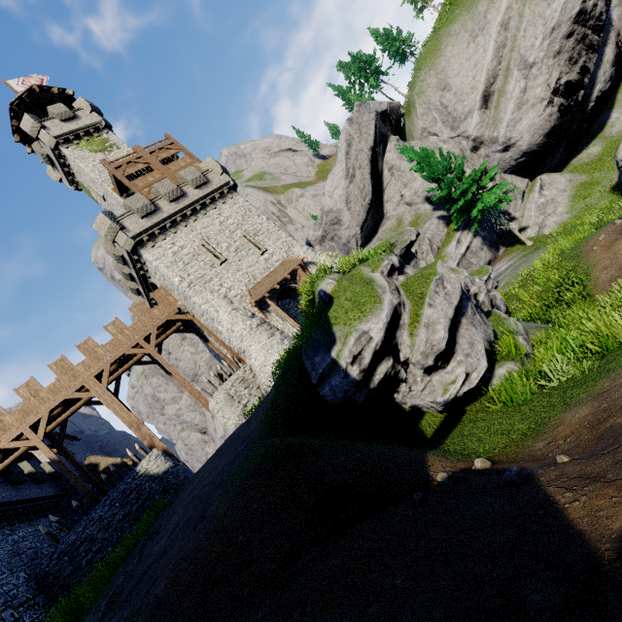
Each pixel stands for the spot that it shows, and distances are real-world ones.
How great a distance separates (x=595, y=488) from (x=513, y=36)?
39167mm

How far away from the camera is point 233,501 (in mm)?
6102

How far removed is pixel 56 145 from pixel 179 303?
19.9 m

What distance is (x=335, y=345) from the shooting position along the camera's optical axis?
802 centimetres

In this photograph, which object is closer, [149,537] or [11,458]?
[149,537]

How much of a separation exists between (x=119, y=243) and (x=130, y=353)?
7945 millimetres

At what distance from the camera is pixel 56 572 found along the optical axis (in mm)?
15969

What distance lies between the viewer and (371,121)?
32.8 m

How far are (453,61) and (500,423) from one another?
37.9 metres

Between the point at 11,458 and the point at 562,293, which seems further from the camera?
the point at 11,458

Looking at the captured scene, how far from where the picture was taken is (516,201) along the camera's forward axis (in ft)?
97.1

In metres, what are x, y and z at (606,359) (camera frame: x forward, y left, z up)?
(6.95, -6.62, -1.08)

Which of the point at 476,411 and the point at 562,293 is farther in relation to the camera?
the point at 562,293

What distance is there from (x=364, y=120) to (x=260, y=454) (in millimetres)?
35229

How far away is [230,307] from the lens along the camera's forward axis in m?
22.0

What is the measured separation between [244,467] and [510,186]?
113 feet

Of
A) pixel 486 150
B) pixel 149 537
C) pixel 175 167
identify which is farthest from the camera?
pixel 486 150

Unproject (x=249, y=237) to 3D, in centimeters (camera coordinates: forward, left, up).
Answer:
(2538, 504, 599)

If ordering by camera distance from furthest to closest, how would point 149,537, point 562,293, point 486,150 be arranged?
1. point 486,150
2. point 562,293
3. point 149,537

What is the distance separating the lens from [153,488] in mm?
18438

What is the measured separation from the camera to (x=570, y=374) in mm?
6980

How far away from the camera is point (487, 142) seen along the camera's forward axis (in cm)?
3011

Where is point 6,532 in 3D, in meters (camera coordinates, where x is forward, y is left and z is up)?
(16.81, 16.47, -11.95)
